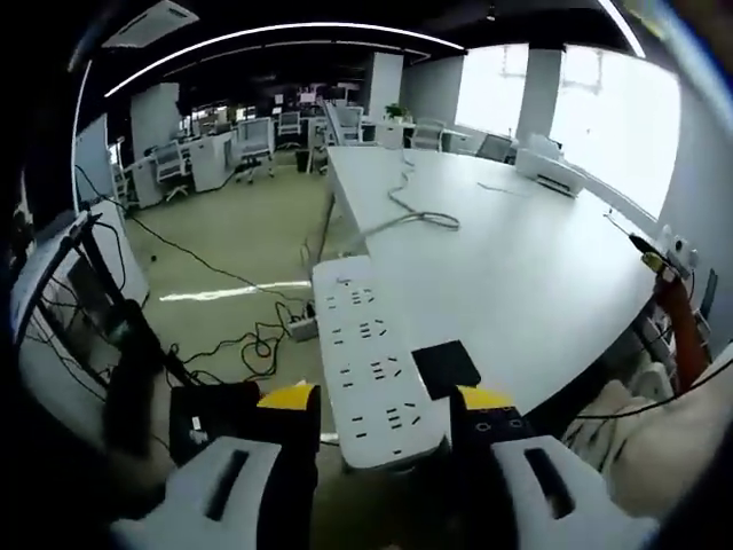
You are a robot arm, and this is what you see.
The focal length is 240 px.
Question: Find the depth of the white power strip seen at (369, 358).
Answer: 0.19 m

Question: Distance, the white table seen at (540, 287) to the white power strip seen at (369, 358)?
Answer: 0.28 m

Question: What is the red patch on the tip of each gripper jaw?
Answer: The patches on the gripper's tips are yellow, not red.

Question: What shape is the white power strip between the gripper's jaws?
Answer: A long rectangle with rounded corners

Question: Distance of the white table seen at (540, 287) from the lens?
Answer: 0.31 m

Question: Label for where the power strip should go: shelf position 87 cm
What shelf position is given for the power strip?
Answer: The label gives a shelf position of 87 cm for the power strip.

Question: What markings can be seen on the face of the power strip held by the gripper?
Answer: It has groups of dark slots for plugs along its length.

